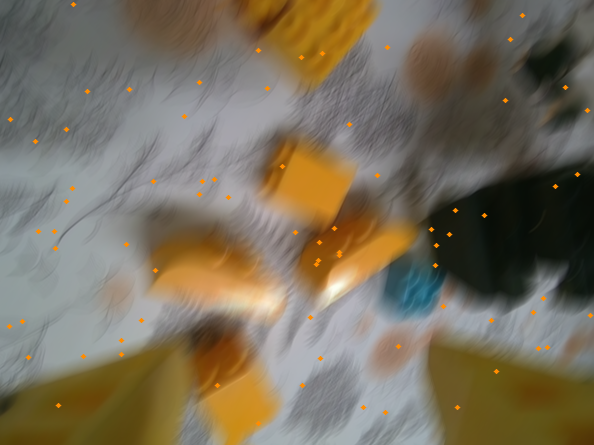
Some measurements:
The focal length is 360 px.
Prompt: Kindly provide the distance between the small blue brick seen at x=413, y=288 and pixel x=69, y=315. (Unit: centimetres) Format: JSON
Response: {"answer_cm": 19}

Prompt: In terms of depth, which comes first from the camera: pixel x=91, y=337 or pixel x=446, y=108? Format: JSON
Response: {"answer": "pixel x=91, y=337"}

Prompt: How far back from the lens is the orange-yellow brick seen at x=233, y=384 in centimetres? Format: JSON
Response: {"answer_cm": 18}

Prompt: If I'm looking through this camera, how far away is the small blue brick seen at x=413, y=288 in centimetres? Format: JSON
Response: {"answer_cm": 23}

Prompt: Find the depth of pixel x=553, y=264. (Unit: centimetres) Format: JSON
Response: {"answer_cm": 16}

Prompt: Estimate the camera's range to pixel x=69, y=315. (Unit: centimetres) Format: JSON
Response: {"answer_cm": 17}

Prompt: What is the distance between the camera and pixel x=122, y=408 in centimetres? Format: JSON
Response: {"answer_cm": 6}

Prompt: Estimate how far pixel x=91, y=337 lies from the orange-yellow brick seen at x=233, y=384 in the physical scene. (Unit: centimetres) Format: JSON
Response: {"answer_cm": 7}

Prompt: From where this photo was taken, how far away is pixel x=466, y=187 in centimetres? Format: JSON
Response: {"answer_cm": 26}

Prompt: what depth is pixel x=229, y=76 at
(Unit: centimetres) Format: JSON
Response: {"answer_cm": 17}

